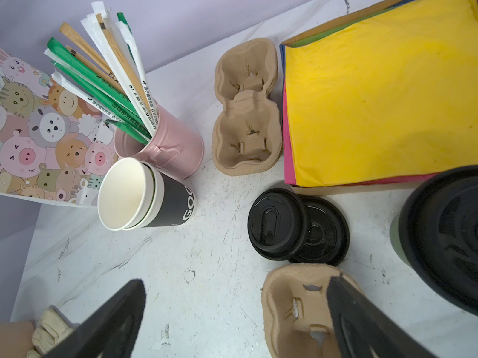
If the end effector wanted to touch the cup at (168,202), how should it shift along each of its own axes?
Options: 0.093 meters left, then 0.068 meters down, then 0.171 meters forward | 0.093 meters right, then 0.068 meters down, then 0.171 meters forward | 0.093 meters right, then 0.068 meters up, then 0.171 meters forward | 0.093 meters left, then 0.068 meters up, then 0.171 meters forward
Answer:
0.093 meters left, then 0.068 meters down, then 0.171 meters forward
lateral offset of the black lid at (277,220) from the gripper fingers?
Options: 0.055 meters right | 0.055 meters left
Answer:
0.055 meters right
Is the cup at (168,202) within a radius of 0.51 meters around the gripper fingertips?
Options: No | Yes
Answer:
Yes
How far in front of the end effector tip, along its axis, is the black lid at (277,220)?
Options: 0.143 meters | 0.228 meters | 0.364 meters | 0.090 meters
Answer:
0.143 meters
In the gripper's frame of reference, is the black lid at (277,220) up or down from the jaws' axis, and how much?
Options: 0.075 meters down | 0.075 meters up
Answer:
0.075 meters down
